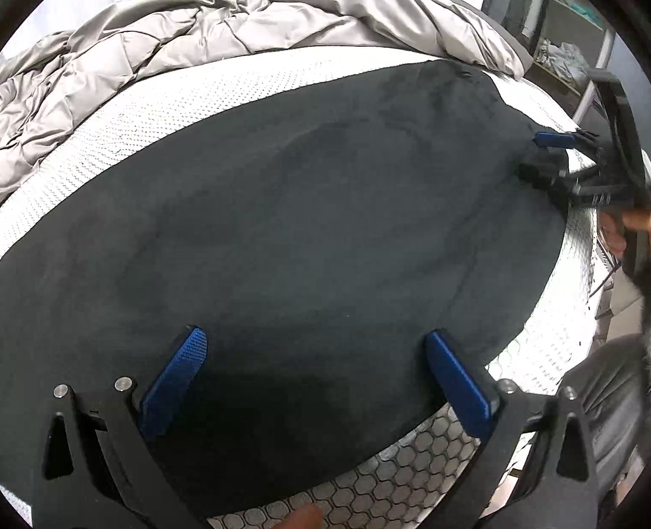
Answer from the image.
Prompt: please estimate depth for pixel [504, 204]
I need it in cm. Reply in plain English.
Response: The camera is 18.2 cm from pixel [504, 204].

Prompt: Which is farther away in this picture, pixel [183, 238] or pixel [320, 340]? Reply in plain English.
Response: Pixel [183, 238] is deeper.

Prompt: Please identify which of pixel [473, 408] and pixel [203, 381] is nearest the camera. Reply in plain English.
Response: Pixel [473, 408] is closer to the camera.

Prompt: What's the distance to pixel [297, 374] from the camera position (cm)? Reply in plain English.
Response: Looks like 11.6 cm.

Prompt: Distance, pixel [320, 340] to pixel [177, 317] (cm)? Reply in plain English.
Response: The distance is about 7.8 cm.

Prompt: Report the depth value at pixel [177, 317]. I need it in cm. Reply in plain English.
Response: Estimated at 12.4 cm.

